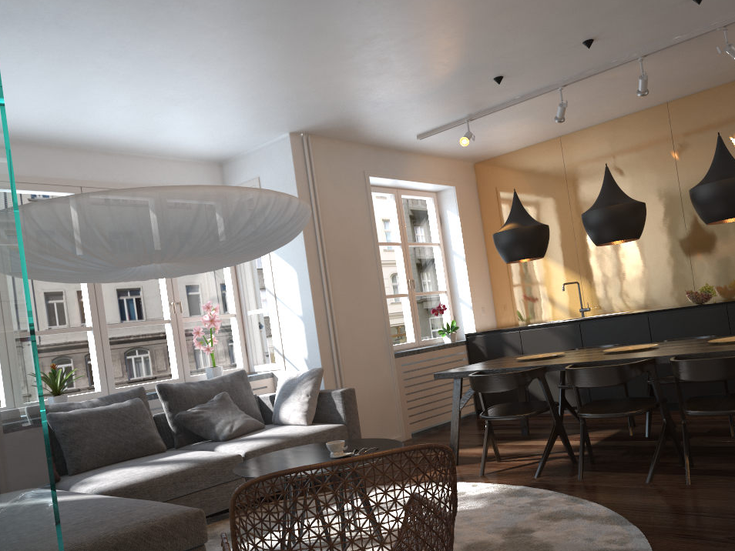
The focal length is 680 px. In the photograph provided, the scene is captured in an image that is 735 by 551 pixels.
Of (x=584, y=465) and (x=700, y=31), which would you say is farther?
(x=700, y=31)

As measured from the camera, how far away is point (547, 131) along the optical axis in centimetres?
698

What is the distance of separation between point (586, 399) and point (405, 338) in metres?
45.6

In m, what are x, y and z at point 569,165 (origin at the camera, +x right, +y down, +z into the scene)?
(2.09, -1.13, 7.16)

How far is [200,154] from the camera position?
6.02m

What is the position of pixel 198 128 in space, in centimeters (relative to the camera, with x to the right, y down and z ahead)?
(-131, -113, 533)

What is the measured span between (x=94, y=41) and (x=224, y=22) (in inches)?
27.7

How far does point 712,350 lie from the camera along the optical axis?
380 centimetres

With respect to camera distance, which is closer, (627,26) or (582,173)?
(627,26)

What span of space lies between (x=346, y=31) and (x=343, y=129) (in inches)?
73.5

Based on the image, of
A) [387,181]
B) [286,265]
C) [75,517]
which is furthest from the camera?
[387,181]

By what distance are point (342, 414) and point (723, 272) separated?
12.4 ft

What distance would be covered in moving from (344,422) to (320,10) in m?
2.76

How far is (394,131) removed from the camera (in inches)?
244

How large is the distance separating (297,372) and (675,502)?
2815mm

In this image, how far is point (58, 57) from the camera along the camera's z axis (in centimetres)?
383

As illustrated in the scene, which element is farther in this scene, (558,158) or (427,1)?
(558,158)

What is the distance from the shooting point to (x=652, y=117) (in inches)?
260

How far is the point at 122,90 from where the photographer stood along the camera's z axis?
14.5 feet

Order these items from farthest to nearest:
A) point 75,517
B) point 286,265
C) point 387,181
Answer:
point 387,181, point 286,265, point 75,517

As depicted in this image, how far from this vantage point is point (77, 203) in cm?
231

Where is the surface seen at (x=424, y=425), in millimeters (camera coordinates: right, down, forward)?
(554, 1445, 6494)

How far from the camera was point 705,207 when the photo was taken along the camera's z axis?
4.13 m
